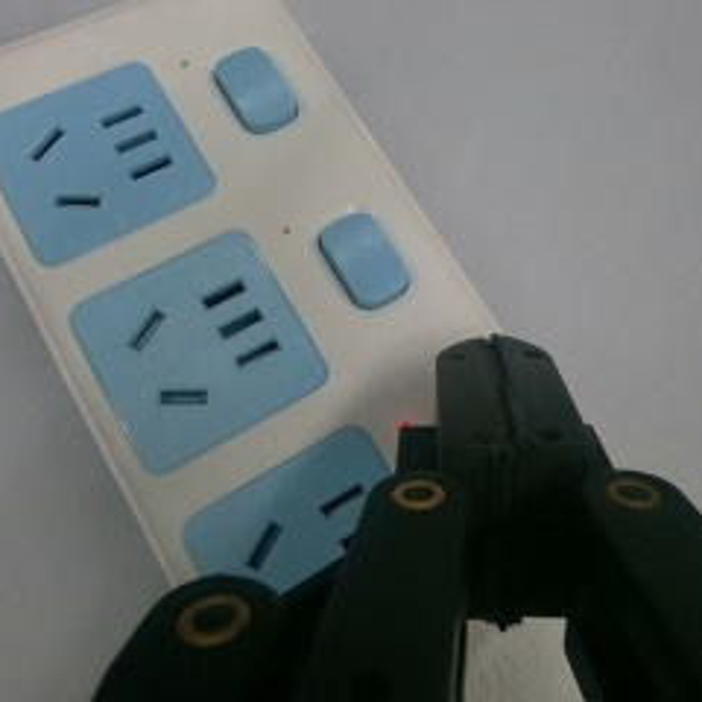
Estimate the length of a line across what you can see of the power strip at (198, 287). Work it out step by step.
Physical span ≈ 7.1 cm
Edge pixels: (55, 363), (400, 182)
Apparent span = √((400 - 55)² + (363 - 182)²) = 390 px
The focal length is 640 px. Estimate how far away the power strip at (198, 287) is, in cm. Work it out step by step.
Distance = focal length · physical span / apparent span = 640 · 7.1 / 390 = 11.7 cm
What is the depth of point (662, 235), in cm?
16.2
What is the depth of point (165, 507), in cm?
10.4
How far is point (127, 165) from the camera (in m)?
0.12
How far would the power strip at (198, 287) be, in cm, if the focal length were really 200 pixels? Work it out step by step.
Distance = focal length · physical span / apparent span = 200 · 7.1 / 390 = 3.6 cm
